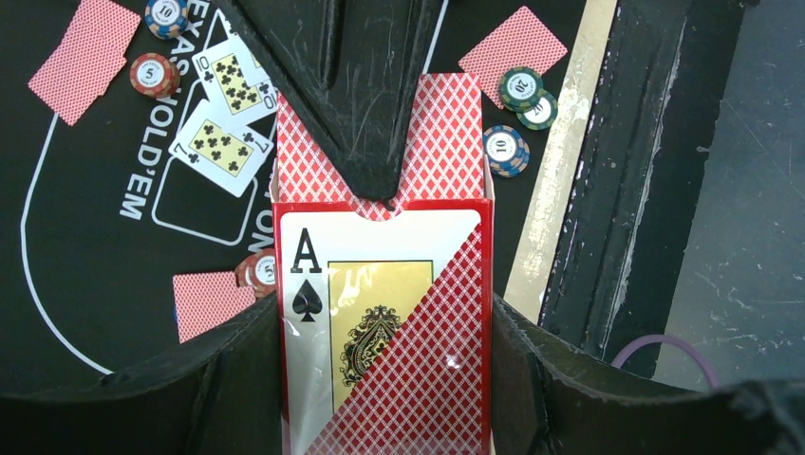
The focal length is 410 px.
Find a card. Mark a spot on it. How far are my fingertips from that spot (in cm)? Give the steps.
Where the fingertips would meet: pixel (386, 298), depth ≈ 14.8 cm
Card: pixel (227, 155), depth ≈ 39.5 cm
Ahead = object depth − fingertip depth = 39.5 − 14.8 = 24.7 cm
Right of the fingertips ≈ -16.9 cm
Down from the fingertips ≈ -9.7 cm
Straight-line distance = √(ahead² + right² + down²) = √(24.7² + (-16.9)² + (-9.7)²) = 31.5 cm
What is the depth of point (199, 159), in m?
0.40
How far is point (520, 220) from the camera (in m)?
0.38
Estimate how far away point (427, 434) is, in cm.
11.9
